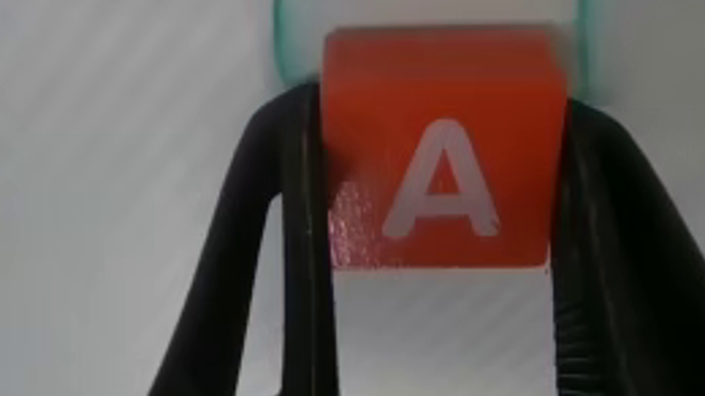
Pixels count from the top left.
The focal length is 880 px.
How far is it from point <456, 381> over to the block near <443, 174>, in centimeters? I get 5.7 centimeters.
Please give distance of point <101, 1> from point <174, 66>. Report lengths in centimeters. That's roughly 1.3 centimeters.
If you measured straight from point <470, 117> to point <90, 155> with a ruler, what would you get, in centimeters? Just about 5.7 centimeters.
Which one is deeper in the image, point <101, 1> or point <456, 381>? Point <456, 381> is the farther one.
